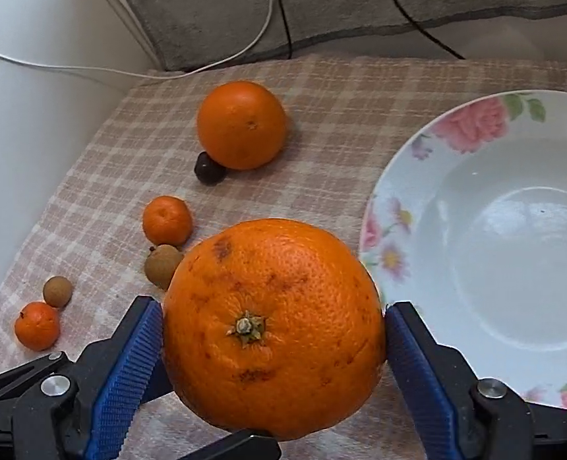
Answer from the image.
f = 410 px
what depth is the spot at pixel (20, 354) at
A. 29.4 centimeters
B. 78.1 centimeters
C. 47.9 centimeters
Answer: A
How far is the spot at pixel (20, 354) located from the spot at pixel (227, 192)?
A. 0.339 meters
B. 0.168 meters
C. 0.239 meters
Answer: C
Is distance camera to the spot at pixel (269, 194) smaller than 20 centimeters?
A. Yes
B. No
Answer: B
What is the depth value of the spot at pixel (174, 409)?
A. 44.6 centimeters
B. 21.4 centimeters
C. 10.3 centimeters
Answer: B
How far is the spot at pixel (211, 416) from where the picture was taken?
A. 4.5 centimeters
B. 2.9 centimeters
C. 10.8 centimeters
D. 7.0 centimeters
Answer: C
